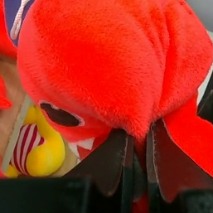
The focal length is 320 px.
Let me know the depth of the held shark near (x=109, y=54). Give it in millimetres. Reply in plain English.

Around 117 millimetres.

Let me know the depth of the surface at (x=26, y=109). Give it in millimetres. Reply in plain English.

Around 375 millimetres.

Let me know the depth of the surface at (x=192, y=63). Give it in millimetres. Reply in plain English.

Around 133 millimetres.

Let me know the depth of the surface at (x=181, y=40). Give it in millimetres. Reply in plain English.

Around 131 millimetres.

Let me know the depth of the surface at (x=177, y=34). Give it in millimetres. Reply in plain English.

Around 131 millimetres.

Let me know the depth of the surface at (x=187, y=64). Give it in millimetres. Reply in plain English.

Around 131 millimetres.

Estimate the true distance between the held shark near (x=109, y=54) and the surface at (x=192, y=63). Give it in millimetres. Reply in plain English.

Best guess: 38 millimetres.

